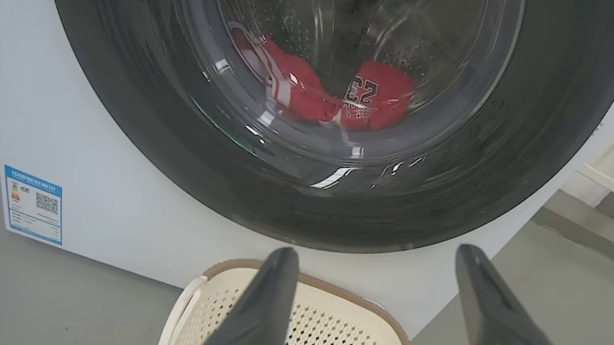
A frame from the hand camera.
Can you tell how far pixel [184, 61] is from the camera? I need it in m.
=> Approx. 0.421 meters
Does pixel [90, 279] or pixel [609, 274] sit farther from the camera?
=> Pixel [609, 274]
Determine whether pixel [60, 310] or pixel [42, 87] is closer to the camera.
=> Pixel [42, 87]
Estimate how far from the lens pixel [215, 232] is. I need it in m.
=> Approx. 0.540 meters
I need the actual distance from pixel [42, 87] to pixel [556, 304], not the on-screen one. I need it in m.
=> Approx. 1.201 meters
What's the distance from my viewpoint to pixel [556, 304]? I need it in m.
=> Approx. 0.996 meters
